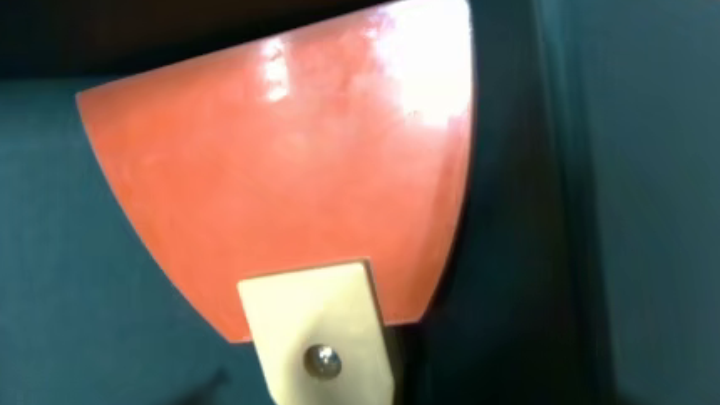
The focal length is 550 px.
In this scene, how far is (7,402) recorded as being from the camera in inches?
5.54

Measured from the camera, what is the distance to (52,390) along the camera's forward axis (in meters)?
0.144

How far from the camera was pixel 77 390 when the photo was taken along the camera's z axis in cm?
14.5

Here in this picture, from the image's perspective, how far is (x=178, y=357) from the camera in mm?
152

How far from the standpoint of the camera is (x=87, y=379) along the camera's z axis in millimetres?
146

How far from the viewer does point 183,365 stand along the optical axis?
152 millimetres
